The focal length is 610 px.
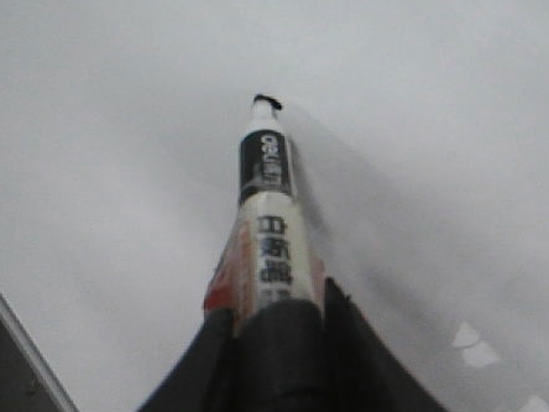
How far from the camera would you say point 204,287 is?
0.23 metres

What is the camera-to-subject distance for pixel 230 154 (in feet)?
0.68

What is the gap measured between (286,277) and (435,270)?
0.06 m

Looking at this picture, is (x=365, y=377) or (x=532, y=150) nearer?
(x=365, y=377)

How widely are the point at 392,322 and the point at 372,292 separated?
0.034 ft

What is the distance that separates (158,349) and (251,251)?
138 mm

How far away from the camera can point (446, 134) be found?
6.08 inches

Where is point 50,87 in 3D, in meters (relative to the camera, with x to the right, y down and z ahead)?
(-0.096, -0.051, 0.260)

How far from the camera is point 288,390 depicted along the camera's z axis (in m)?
0.09

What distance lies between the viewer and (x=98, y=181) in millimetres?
254

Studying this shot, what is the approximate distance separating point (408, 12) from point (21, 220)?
0.702 ft

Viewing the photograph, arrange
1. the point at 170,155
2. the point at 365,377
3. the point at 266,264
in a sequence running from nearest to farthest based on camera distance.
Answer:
the point at 365,377, the point at 266,264, the point at 170,155

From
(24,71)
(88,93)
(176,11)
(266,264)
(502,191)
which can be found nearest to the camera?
(266,264)

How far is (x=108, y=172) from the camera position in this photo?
0.25m

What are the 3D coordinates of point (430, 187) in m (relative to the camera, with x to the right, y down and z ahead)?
(0.042, -0.005, 0.162)

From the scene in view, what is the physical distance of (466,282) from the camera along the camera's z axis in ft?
0.53

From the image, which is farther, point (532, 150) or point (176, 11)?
point (176, 11)

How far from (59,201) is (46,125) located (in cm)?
3.4

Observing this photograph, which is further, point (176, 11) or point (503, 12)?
point (176, 11)

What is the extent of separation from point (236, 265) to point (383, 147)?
62mm

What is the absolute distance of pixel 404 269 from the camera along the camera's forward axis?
6.86 inches

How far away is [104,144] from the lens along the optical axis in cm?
24.9

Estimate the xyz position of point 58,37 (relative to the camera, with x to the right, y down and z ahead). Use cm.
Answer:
(-8.9, -6.9, 25.0)
